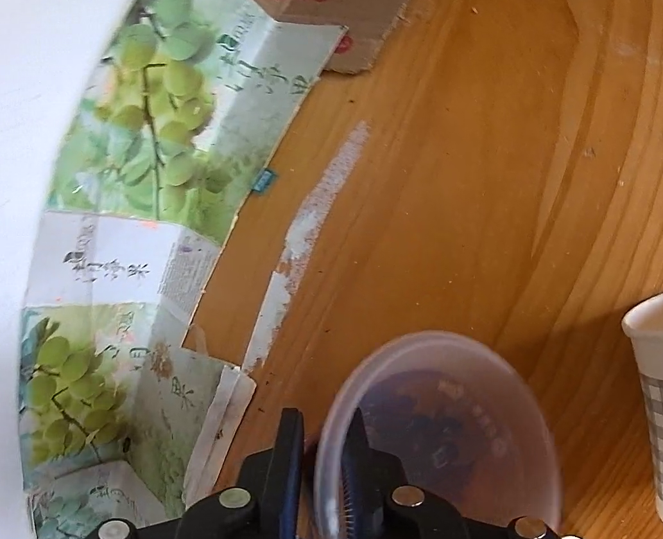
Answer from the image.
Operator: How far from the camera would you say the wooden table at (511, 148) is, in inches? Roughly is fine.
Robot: 7 inches
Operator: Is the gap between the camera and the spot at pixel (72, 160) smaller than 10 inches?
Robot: Yes
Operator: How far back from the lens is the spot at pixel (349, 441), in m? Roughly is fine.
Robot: 0.09 metres
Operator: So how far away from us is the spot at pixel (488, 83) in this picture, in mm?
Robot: 171 millimetres
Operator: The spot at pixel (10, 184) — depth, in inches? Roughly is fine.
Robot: 6 inches
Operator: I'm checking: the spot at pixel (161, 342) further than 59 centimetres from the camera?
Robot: No
